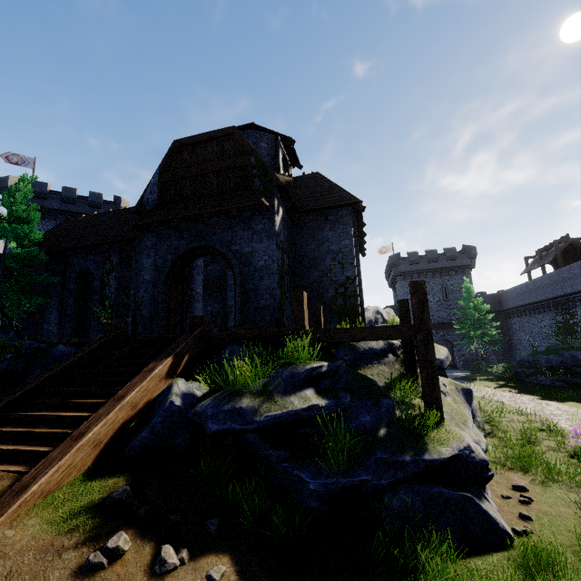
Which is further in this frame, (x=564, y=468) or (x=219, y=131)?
(x=219, y=131)

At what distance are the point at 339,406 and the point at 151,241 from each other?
35.1 ft

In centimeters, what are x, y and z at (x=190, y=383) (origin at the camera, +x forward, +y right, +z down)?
(617, -213, 198)

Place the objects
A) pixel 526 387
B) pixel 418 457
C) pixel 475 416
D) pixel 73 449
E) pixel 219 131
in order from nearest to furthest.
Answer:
1. pixel 73 449
2. pixel 418 457
3. pixel 475 416
4. pixel 219 131
5. pixel 526 387

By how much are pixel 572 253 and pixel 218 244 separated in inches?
1529

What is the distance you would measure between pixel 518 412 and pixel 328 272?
37.9ft

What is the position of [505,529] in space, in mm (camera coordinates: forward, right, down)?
(5152, 3808, 4243)

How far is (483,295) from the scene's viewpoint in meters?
42.7

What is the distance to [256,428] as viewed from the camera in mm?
4980

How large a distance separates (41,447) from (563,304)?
132 feet

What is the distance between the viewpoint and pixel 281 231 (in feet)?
39.4

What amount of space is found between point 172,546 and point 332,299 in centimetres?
1043

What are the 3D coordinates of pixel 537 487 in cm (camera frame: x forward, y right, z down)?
(697, 594, 474)

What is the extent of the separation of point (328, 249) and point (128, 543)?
468 inches

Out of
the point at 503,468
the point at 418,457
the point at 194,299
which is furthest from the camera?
the point at 194,299

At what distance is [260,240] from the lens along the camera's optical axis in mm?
11242

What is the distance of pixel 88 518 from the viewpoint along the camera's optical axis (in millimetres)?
3842

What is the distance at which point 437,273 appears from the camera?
42531 mm

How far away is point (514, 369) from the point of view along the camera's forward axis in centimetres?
2628

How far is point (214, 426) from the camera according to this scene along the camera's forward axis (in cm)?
495

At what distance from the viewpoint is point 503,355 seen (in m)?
41.2

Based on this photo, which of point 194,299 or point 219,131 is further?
point 194,299

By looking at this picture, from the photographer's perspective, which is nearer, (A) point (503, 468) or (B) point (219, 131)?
(A) point (503, 468)
